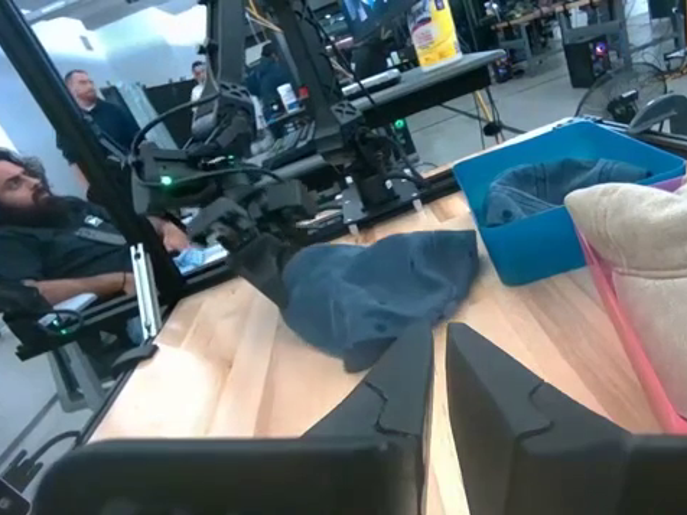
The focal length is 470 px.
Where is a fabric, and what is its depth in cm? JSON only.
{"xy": [375, 287], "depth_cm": 49.6}
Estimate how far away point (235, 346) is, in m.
0.547
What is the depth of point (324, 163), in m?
1.048
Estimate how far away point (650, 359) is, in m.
0.244
